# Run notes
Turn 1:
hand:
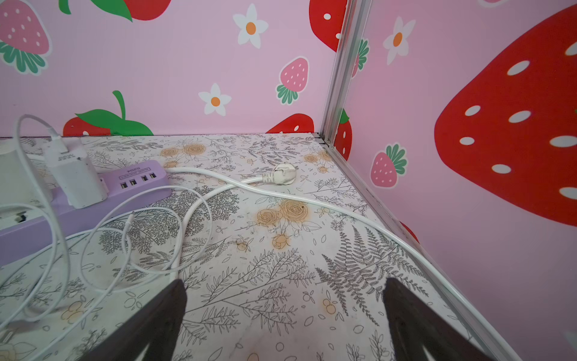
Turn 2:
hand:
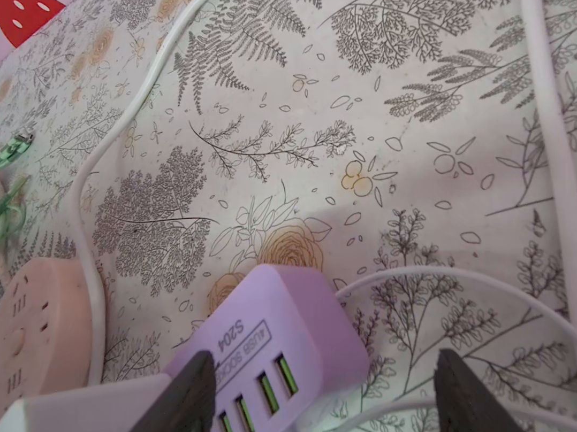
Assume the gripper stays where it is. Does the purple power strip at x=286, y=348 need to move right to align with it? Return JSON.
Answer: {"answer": true}
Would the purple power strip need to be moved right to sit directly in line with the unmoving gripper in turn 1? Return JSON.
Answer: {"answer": true}
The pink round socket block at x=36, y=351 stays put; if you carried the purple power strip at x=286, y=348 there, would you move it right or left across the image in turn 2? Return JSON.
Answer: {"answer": "left"}
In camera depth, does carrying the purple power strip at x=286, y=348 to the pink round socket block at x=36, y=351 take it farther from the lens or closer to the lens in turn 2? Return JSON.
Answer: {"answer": "farther"}
